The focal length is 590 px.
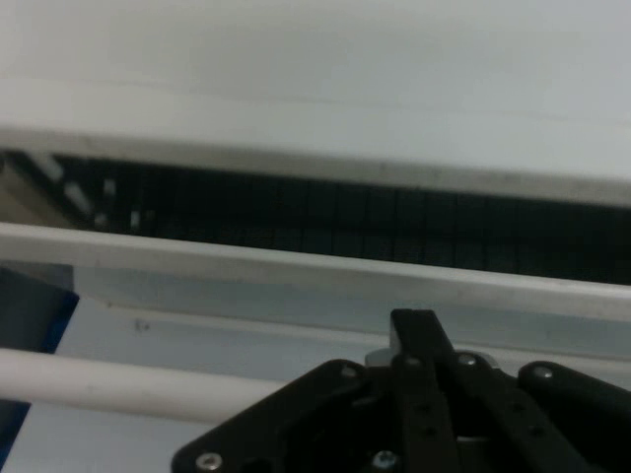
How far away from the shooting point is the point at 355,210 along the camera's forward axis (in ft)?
1.597

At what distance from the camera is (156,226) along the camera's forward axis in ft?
1.489

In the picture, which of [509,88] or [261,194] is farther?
[261,194]

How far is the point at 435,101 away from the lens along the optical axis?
20.9 centimetres

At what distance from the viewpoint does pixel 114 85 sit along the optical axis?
21.7 cm

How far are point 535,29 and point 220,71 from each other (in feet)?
0.381

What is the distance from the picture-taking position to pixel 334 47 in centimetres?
22.0

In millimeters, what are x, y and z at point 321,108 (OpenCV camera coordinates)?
(2, -45, 210)

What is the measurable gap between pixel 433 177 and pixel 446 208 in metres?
0.288

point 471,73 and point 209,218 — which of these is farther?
point 209,218

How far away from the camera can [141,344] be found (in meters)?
0.483

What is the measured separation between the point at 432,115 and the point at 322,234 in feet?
0.919

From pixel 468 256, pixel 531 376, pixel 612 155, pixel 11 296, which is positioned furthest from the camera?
pixel 11 296

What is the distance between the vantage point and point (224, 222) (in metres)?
0.483

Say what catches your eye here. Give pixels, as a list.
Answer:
- handle bar (118, 381)

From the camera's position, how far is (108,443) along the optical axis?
1.492 ft

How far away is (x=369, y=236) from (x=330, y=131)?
0.917 ft

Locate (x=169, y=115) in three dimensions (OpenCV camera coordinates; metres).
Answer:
(-0.052, -0.042, 0.211)
